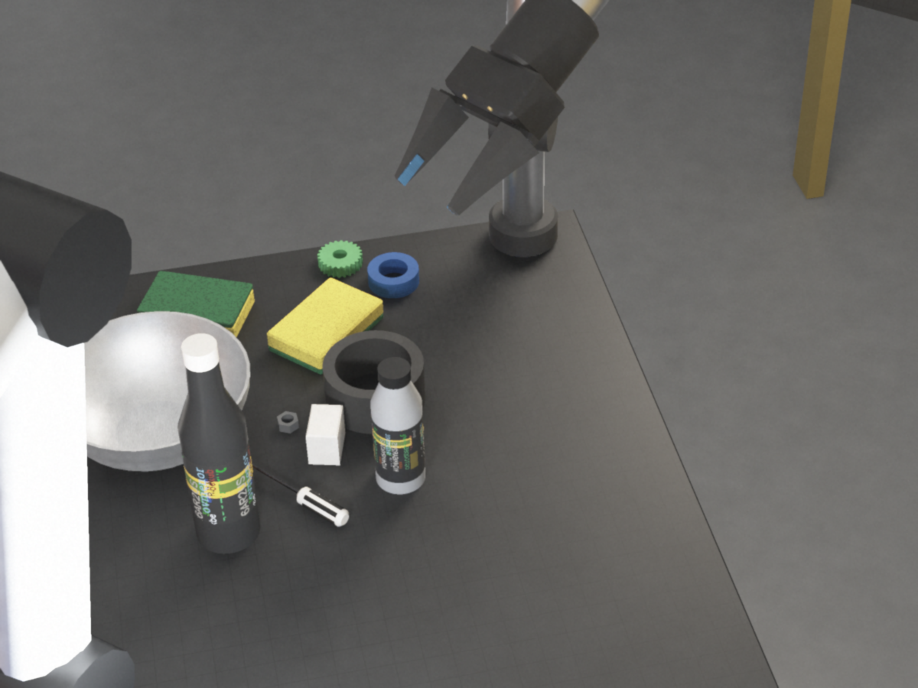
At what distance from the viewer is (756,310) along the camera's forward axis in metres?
3.315

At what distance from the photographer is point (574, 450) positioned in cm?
174.5

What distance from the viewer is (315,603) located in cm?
160.8

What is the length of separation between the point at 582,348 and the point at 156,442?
1.459ft

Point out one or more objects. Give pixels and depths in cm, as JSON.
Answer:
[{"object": "screwdriver", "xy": [315, 502], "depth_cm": 167.7}]

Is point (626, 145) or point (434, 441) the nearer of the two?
point (434, 441)

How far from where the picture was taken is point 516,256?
1.966 meters

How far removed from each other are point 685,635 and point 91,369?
0.649 meters

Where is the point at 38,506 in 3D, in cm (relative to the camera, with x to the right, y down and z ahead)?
(-28.8, 11.1, 122.8)

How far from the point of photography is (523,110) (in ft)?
4.817

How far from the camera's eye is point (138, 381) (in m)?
1.812

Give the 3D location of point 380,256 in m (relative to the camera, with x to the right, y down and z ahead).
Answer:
(-0.085, -0.095, 1.946)

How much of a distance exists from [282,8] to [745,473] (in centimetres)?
175.9

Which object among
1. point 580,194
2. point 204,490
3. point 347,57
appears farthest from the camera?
point 347,57

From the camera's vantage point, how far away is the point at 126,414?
5.875 ft

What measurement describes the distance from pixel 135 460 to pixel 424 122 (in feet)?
1.399

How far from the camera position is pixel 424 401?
1.795m

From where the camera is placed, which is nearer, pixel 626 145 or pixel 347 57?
pixel 626 145
